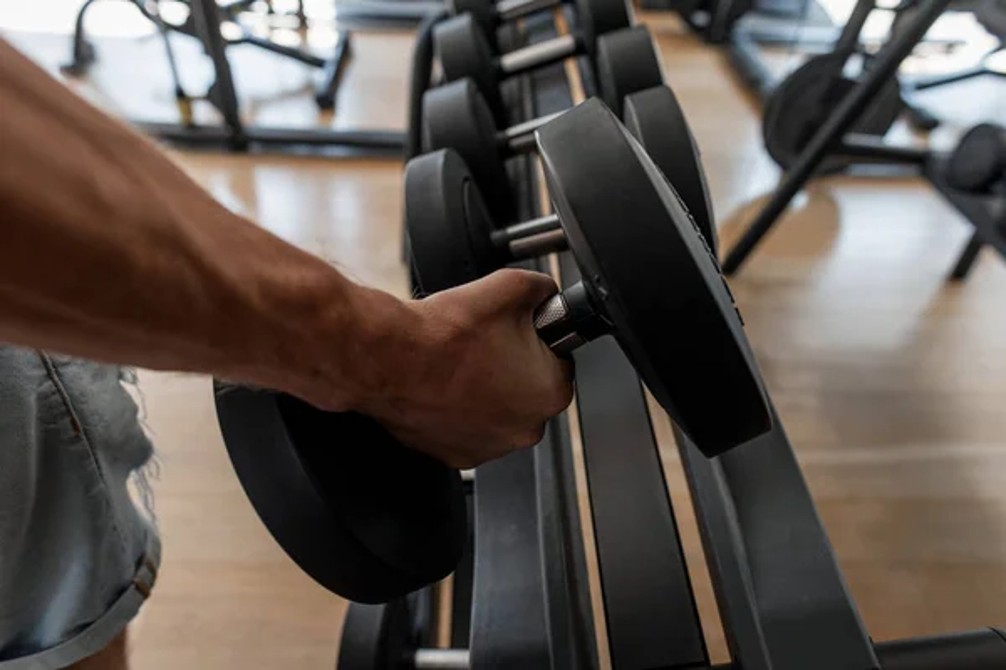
Say which is more distant from the camera: the black weight plate at [654, 277] or the dumbbell handle at [532, 238]. Reply in plain English.
It's the dumbbell handle.
Okay, how far behind the dumbbell at [624, 297] does pixel [190, 481] sit? Reply in plain English.
0.710 m.
Is it pixel [96, 309] or pixel [674, 302] that's farther from the camera? Reply in plain English.
The more distant is pixel [674, 302].
How much distance separates the camera from pixel [855, 525]? Reply in plain English.
I'd say 1.178 m.
